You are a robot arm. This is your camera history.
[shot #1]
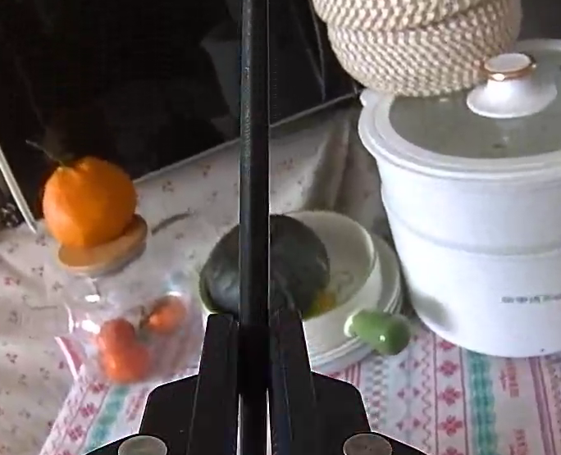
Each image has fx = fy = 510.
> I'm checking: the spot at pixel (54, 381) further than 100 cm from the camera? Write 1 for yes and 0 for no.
0
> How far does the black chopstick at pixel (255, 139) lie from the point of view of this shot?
About 12.4 cm from the camera.
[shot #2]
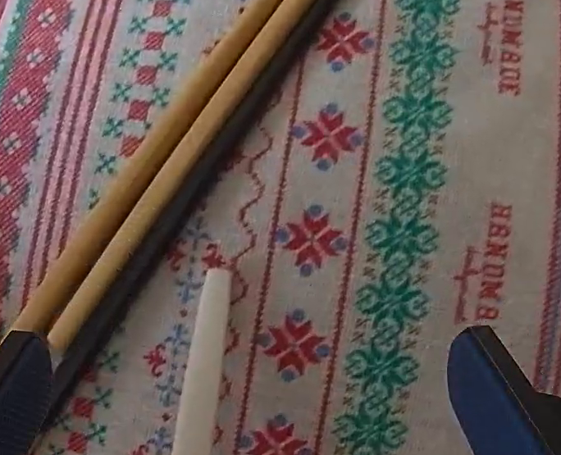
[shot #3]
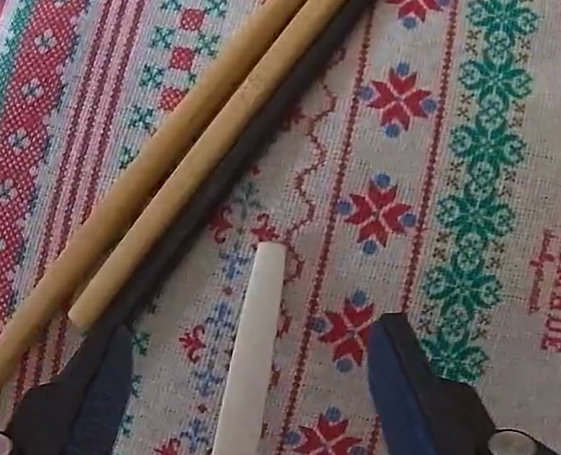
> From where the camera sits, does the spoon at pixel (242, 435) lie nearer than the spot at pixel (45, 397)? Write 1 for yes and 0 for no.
0
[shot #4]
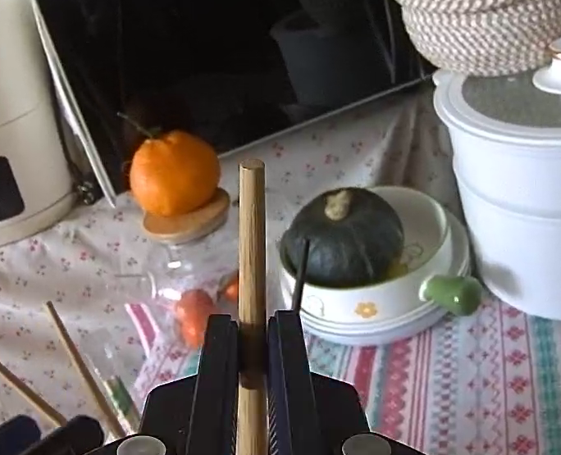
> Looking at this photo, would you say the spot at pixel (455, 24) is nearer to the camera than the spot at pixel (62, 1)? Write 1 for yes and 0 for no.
1
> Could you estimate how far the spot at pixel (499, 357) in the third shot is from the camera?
About 13.8 cm.
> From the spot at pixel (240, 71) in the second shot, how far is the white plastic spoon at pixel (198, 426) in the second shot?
It's about 10.0 cm.
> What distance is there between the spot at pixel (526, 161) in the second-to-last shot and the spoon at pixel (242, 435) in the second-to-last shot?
9.7 cm or so.
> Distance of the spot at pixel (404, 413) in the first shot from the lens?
Its depth is about 44.4 cm.
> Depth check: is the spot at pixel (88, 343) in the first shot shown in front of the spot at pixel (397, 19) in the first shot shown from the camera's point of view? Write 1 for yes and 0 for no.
0
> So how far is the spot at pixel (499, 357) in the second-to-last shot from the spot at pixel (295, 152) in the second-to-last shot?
I'd say 7.1 cm.
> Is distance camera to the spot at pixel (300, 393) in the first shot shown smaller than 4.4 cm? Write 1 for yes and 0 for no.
0
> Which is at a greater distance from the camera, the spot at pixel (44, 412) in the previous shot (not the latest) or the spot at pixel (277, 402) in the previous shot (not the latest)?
Probably the spot at pixel (277, 402) in the previous shot (not the latest).
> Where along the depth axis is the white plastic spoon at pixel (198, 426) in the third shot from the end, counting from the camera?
Somewhere near 16.1 cm.
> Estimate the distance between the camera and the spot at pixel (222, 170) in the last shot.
The depth is 69.0 cm.
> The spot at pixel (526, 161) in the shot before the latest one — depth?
Approximately 14.1 cm.
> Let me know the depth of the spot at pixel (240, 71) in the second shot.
I'd estimate 16.8 cm.
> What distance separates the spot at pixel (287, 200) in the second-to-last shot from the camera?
Close to 14.8 cm.
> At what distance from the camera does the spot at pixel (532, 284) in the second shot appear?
About 15.3 cm.
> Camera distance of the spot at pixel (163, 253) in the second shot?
17.0 cm or so.
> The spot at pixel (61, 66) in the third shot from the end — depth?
It's roughly 18.2 cm from the lens.
